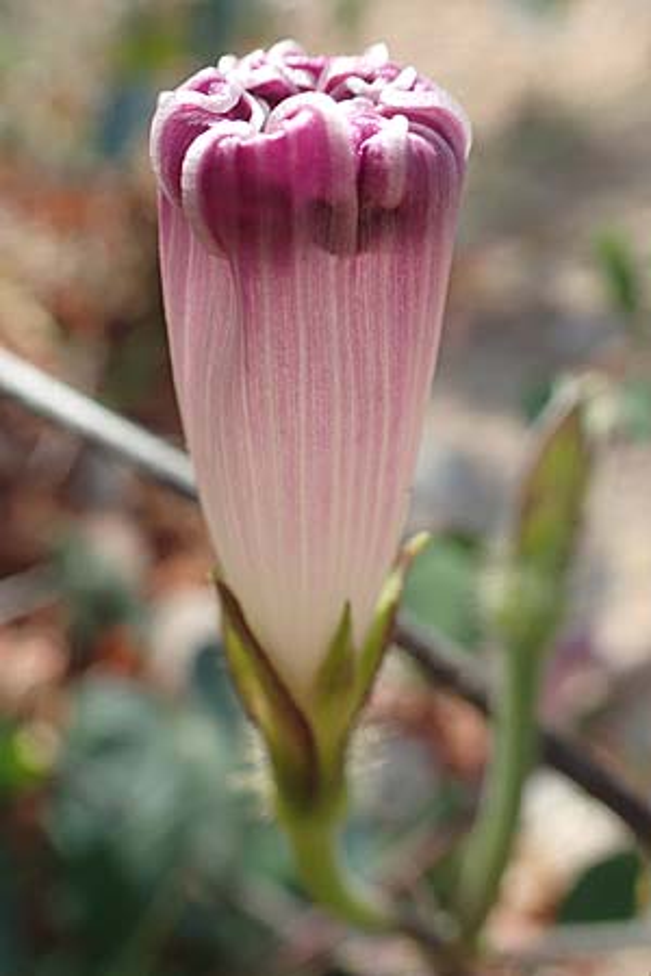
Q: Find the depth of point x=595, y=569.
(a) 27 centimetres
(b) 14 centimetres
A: a
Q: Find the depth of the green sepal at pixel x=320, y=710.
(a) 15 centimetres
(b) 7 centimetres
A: a
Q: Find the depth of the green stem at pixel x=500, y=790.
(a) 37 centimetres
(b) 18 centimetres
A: b
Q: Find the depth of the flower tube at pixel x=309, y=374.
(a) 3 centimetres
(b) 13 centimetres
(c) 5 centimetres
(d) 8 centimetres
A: b
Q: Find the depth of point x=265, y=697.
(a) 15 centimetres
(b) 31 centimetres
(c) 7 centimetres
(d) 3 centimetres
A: a
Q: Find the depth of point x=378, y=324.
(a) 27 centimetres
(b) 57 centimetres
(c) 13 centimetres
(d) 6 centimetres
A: c
